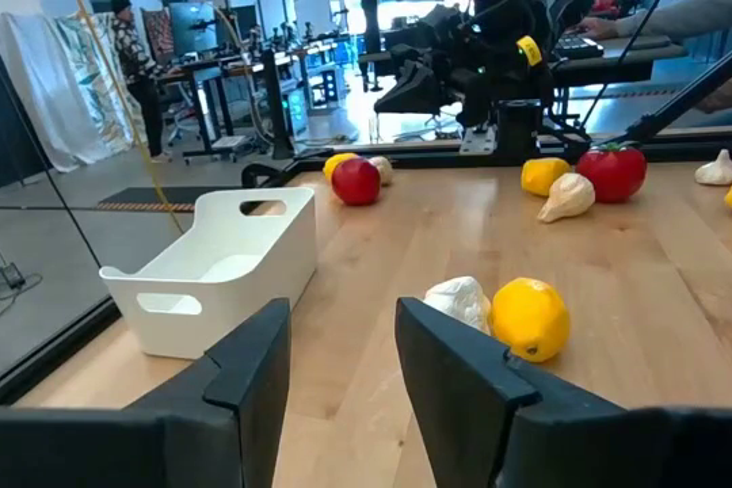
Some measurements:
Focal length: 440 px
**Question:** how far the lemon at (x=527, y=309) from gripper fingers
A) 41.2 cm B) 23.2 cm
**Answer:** B

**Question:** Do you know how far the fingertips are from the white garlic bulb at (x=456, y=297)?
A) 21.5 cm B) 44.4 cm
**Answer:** A

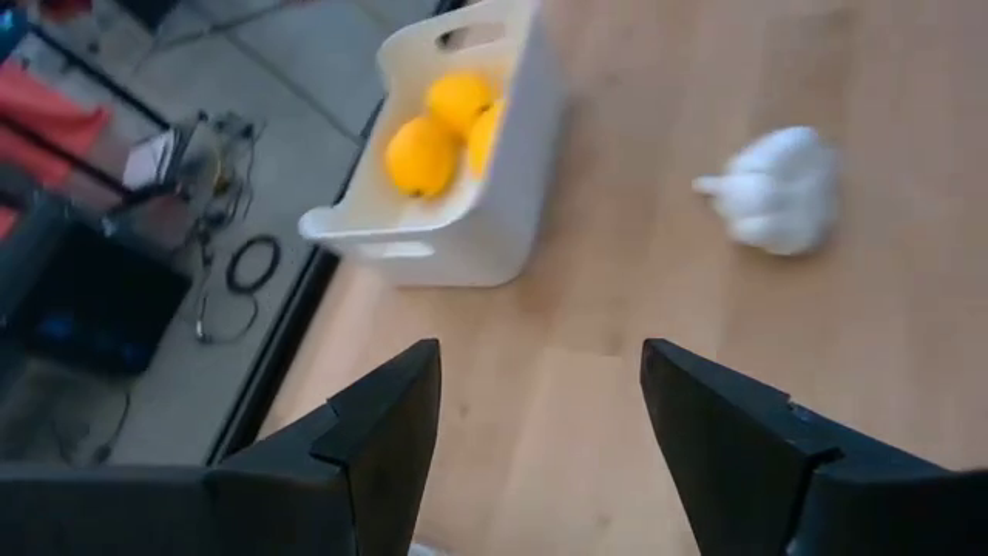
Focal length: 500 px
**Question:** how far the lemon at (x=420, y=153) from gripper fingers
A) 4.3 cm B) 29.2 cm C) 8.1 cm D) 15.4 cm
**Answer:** B

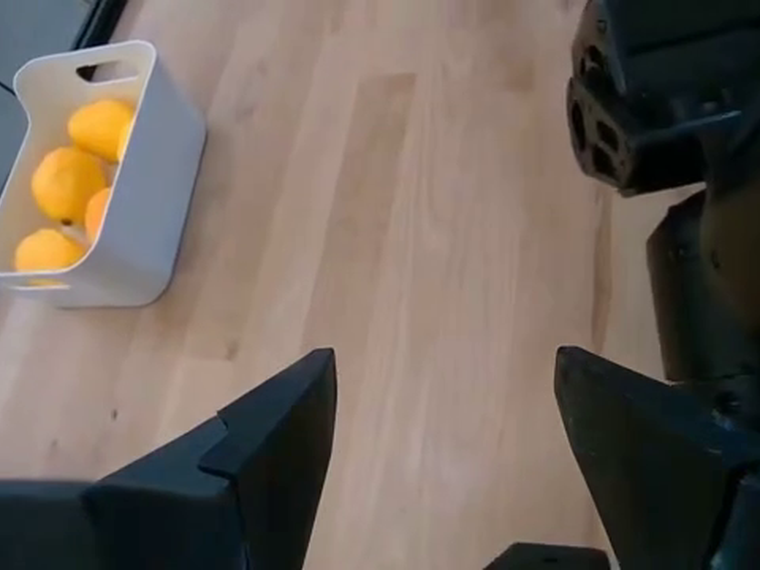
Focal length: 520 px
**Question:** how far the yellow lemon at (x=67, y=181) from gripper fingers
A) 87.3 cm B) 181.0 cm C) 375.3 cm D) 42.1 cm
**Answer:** D

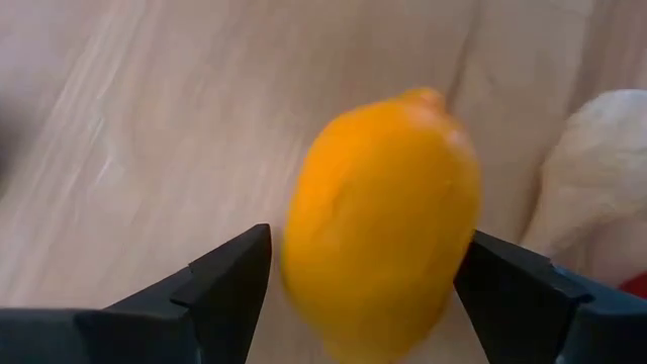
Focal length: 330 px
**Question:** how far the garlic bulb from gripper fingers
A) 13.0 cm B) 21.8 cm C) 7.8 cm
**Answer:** C

